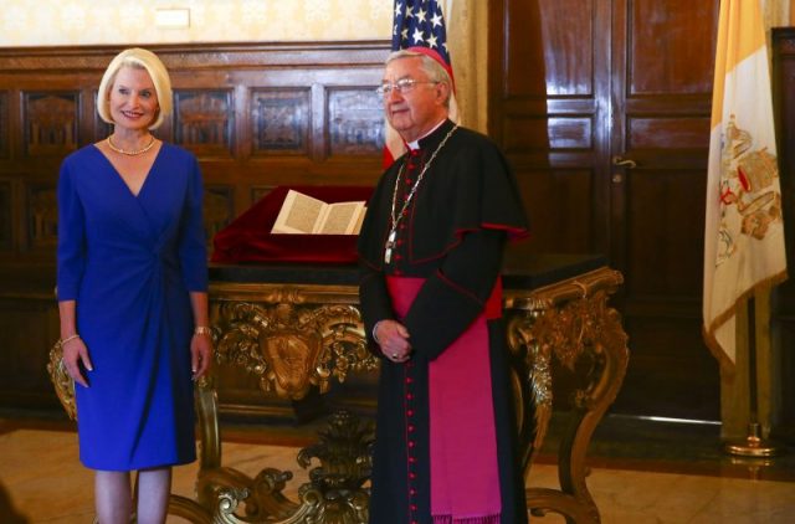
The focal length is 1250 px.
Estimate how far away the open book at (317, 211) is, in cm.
453.9
